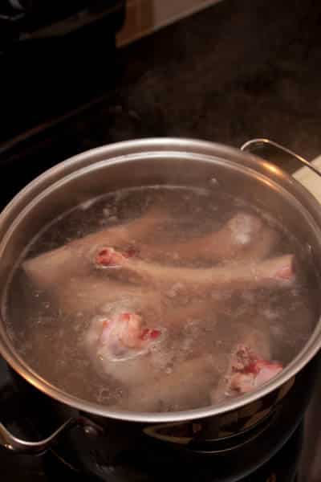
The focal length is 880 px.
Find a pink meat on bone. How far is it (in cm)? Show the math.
Location: (201, 276)
Opposite edges: (95, 265), (293, 276)
Size in pixels = √((293 - 95)² + (276 - 265)²) = 198 px
Physical size ≈ 16.5 cm
Depth = focal length · physical size / size in pixels = 880 · 16.5 / 198 = 73.3 cm
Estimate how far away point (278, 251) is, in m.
0.752
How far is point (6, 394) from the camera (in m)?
0.745
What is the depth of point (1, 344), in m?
0.615
